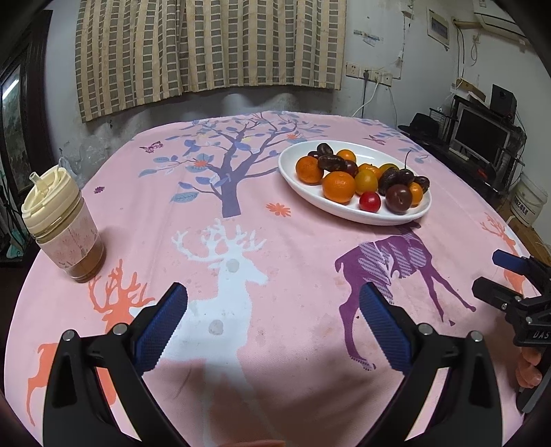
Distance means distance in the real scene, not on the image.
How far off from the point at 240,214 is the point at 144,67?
3.083 feet

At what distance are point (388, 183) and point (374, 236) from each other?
0.101 meters

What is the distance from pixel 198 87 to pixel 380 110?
3.466 ft

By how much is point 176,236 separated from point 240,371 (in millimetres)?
164

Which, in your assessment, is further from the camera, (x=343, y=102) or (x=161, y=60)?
(x=343, y=102)

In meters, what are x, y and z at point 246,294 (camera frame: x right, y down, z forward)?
(-0.023, 0.061, 0.180)

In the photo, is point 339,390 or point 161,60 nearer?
point 339,390

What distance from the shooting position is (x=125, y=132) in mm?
884

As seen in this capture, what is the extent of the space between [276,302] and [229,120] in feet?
1.917

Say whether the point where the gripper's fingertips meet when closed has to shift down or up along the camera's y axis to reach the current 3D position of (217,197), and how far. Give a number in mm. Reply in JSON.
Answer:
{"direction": "up", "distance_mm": 75}

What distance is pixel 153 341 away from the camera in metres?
0.068

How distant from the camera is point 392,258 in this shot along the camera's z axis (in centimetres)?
21.2

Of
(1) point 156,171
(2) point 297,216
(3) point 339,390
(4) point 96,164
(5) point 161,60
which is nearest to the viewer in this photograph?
(3) point 339,390

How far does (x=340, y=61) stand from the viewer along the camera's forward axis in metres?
0.755

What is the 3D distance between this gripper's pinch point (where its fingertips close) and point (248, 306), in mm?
56

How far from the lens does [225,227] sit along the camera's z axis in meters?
0.243

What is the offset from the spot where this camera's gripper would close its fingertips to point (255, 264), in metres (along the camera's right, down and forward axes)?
(-0.016, 0.003, 0.074)

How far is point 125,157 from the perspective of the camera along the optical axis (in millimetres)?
402

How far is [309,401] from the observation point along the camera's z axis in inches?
4.33

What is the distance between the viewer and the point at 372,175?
0.275 metres

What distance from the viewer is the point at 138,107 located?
0.822 m

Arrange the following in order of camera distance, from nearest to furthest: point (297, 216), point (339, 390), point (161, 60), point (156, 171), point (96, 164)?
1. point (339, 390)
2. point (297, 216)
3. point (156, 171)
4. point (161, 60)
5. point (96, 164)

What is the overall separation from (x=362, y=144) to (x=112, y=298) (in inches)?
23.00

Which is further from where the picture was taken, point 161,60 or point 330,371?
point 161,60

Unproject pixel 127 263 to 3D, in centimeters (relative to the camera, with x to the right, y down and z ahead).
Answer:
(-16.2, 4.1, 19.4)

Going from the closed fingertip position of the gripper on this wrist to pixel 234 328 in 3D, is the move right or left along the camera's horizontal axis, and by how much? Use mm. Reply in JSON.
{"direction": "left", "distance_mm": 31}

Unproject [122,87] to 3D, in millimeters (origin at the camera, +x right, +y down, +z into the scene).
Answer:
(-754, -703, 686)
